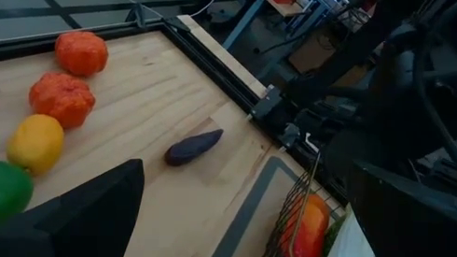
Ignoring left-right and up-down, how far ahead of the fingers along the approach axis is the small purple eggplant (inches)? Answer: 14 inches.
State the lateral offset of the small purple eggplant with respect to the gripper tips. Use inches. Answer: 2 inches left.
